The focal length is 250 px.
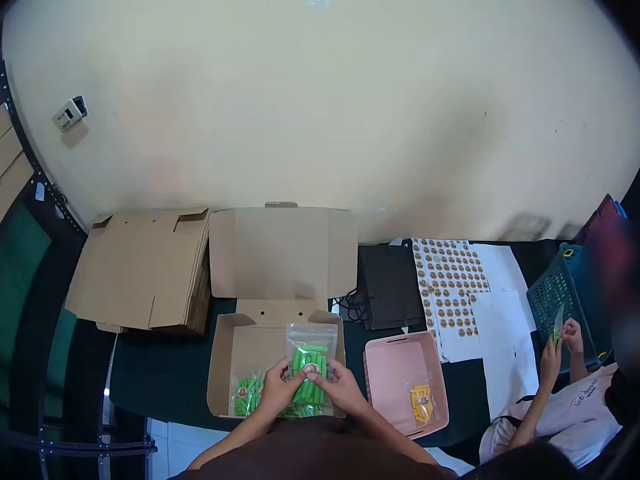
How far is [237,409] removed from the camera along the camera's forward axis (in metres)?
0.53

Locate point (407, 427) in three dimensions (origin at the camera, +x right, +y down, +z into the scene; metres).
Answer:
(0.271, 0.551, 0.536)

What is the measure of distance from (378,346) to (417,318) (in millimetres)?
176

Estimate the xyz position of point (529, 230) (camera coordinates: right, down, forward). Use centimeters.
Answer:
(114.3, -5.6, 97.1)

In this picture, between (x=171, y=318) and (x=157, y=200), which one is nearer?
(x=171, y=318)

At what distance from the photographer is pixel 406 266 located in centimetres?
87.4

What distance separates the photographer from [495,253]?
0.98 m

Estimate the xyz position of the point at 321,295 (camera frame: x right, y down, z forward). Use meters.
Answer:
(0.005, 0.184, 0.798)

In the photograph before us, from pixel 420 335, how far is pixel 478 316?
284mm

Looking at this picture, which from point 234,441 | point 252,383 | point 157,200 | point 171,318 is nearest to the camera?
point 234,441

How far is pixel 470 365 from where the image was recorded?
637 mm

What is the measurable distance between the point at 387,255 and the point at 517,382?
0.75 m

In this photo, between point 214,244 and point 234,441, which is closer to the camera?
point 234,441

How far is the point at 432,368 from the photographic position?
0.63 meters

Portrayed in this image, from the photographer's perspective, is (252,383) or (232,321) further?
(232,321)

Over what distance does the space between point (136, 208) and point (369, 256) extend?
855mm

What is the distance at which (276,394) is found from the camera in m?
0.38

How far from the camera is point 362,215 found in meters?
0.82

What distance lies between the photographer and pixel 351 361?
2.191ft

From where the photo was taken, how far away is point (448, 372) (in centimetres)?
62.1

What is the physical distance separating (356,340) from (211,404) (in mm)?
466

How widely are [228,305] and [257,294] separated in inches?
4.19

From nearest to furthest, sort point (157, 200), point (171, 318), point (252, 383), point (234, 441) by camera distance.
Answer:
point (234, 441), point (171, 318), point (252, 383), point (157, 200)
